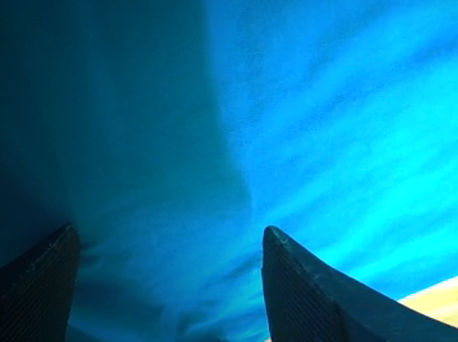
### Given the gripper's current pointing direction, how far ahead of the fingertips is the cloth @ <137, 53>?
1.5 centimetres

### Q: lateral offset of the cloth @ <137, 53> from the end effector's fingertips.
left by 0.7 centimetres

